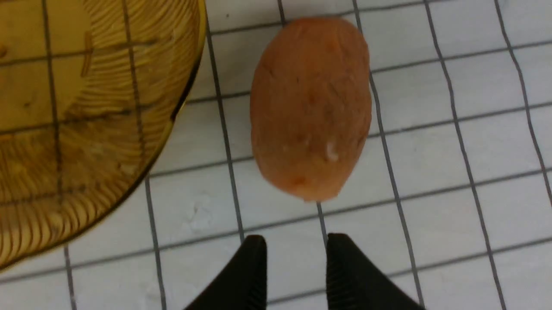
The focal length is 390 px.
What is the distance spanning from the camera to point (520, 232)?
24.4 cm

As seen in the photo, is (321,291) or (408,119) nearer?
(321,291)

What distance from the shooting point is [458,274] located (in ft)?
0.775

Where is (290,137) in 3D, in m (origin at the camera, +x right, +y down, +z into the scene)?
(0.003, -0.012, 0.185)

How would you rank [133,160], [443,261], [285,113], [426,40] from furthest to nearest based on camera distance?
[426,40] → [443,261] → [133,160] → [285,113]

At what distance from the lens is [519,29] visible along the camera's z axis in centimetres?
26.5

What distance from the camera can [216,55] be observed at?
0.802 ft

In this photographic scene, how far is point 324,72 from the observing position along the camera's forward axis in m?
0.187

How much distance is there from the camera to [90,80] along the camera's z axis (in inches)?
9.25

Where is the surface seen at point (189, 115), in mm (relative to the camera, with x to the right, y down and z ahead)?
(-57, -28, 237)

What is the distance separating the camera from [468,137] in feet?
0.820

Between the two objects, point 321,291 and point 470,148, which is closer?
point 321,291

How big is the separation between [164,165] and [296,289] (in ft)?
0.347

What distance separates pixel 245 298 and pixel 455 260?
19.5cm

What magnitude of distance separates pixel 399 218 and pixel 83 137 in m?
0.193

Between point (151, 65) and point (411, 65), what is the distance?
16.3 centimetres

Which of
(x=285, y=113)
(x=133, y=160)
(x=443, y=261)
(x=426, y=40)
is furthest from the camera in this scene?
(x=426, y=40)

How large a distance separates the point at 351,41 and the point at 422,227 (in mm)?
120

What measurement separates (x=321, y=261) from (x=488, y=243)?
105 mm

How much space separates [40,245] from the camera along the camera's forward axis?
0.617 ft

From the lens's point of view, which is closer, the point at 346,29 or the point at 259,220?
the point at 346,29

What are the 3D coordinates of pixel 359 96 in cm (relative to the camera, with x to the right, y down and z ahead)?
(3.7, -3.2, 19.1)

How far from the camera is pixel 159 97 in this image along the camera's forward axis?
22.5 cm
